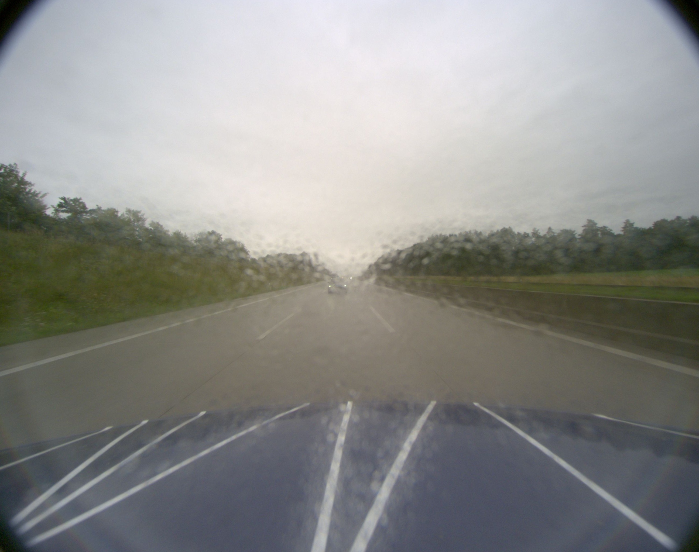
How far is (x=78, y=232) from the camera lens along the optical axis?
22411 millimetres

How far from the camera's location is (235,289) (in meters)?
28.6

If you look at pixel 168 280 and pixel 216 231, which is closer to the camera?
pixel 168 280

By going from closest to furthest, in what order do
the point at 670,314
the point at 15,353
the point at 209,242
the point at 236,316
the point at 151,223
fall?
1. the point at 670,314
2. the point at 15,353
3. the point at 236,316
4. the point at 151,223
5. the point at 209,242

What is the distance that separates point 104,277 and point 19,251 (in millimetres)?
3792

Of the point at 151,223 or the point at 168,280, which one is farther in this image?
the point at 151,223

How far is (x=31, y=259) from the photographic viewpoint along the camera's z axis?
47.2 feet

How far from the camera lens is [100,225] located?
82.0ft

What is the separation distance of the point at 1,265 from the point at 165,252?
1780 cm

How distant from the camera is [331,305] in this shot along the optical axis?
14201mm

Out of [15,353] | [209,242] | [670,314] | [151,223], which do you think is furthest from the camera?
[209,242]

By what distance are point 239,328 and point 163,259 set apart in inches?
1011

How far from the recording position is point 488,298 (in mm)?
9896

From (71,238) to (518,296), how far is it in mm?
30585

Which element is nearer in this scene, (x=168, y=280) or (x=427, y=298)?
(x=427, y=298)

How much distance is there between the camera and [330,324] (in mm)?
8557

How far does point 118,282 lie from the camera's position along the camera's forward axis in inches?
658

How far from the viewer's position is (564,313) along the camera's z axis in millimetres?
6410

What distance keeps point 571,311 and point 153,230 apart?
42.7 metres

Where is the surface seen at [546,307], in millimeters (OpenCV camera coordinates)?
(5615, 828, 7034)

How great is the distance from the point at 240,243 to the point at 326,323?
181 feet

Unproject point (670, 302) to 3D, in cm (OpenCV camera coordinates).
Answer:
(729, 55, 561)

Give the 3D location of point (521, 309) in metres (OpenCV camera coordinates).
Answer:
(5.55, 0.99, 7.98)
